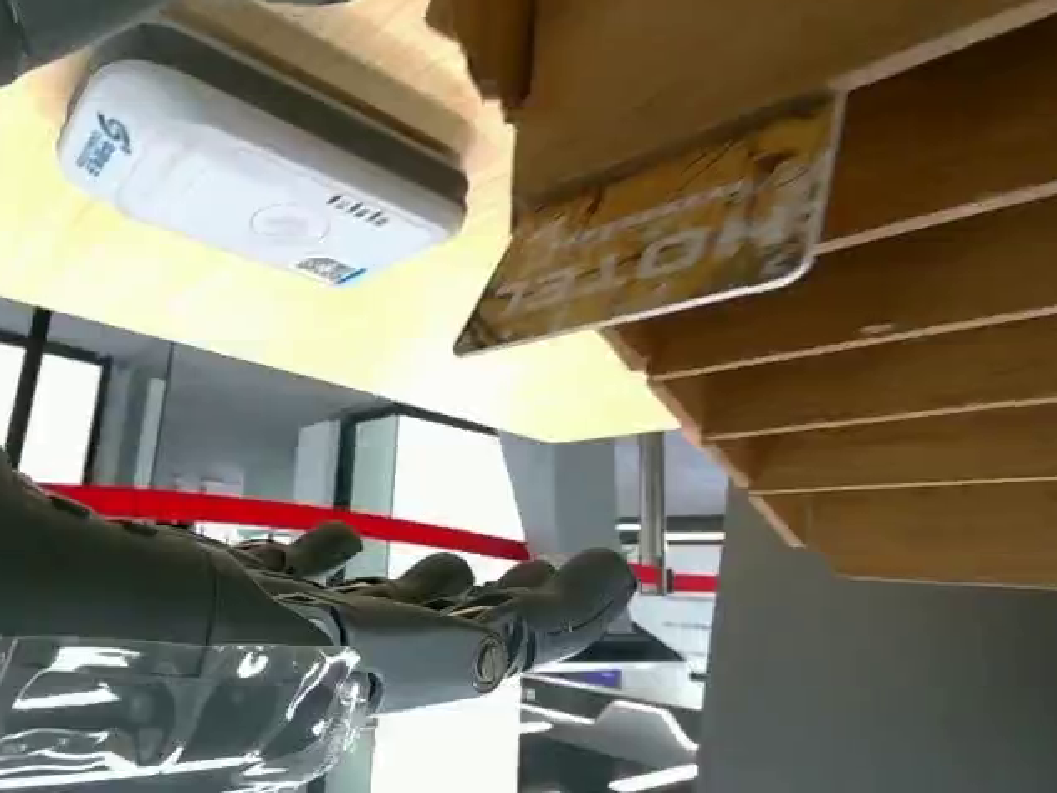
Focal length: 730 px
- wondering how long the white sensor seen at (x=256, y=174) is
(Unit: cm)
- 12.3 cm
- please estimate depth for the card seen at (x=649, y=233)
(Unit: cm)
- 10.2 cm
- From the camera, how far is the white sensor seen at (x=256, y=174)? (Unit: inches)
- 9.0 in
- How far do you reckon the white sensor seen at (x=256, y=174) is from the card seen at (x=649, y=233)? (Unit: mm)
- 162 mm
